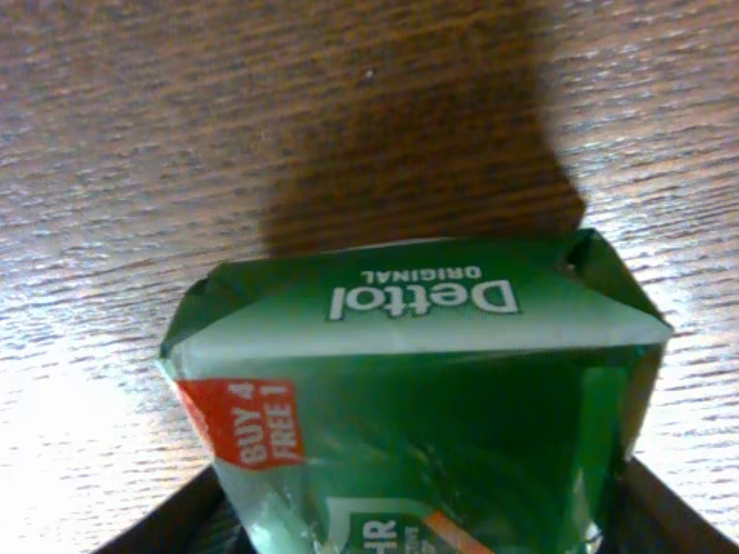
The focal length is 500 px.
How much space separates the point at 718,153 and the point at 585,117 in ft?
0.063

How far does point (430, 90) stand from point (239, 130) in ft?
0.083

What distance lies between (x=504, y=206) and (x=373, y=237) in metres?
0.019

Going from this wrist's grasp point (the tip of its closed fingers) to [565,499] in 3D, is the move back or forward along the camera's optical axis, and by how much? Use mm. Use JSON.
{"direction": "back", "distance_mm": 38}

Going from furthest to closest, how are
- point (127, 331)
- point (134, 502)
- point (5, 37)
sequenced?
1. point (134, 502)
2. point (127, 331)
3. point (5, 37)

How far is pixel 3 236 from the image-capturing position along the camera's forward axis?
0.078 metres

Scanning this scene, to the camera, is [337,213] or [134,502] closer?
[337,213]

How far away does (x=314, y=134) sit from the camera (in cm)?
6.6

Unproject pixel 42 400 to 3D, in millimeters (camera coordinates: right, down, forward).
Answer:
(-61, 23, 97)

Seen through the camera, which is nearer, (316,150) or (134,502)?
(316,150)

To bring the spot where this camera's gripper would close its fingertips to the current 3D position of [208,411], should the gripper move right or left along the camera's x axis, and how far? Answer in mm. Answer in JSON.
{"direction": "left", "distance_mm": 23}

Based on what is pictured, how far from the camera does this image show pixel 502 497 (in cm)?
5.6

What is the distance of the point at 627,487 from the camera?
61 mm

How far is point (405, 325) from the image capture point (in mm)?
52

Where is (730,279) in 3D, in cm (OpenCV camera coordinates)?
(5.6, 0.0, 7.4)

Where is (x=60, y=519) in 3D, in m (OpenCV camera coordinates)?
(-0.070, 0.055, 0.118)

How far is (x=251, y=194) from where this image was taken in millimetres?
71

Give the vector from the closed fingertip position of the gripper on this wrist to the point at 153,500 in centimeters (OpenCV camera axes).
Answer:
(-5.3, 1.5, 1.8)

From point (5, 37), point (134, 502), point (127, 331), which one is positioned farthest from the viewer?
point (134, 502)

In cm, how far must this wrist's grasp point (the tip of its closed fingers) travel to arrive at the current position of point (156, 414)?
4.7

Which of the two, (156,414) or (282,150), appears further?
(156,414)

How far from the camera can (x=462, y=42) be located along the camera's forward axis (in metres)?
0.059

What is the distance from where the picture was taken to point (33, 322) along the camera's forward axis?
0.283 feet

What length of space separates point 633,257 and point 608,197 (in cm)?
1.1

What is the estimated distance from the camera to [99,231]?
3.00 inches

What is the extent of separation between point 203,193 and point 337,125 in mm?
22
